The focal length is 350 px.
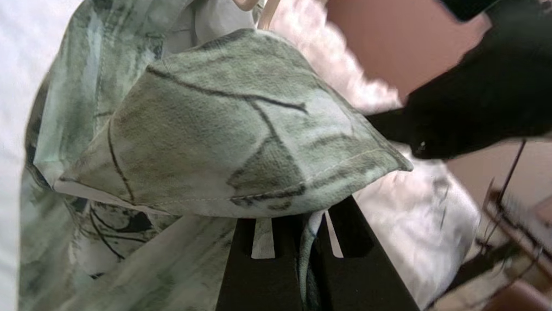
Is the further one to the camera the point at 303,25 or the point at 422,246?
the point at 303,25

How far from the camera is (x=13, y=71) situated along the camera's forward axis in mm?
563

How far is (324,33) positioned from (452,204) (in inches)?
35.14

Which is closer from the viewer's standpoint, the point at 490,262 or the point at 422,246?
the point at 422,246

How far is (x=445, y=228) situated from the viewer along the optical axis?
122.3 centimetres

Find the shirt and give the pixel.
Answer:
(230, 147)

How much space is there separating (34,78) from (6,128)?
13.5 centimetres

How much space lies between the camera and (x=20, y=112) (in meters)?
0.516

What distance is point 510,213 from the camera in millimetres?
1139

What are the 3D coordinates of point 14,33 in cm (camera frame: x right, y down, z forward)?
(-48.5, -22.5, 63.1)

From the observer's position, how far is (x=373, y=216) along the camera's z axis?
3.414 feet

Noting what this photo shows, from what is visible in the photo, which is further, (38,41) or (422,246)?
(422,246)

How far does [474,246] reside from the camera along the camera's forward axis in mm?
1347

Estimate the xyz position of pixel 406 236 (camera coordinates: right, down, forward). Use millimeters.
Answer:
(381, 239, 1042)

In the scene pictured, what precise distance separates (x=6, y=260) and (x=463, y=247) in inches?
52.79

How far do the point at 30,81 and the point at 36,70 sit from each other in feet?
0.121

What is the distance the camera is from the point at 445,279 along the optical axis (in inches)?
42.57

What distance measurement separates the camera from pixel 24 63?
1.940ft
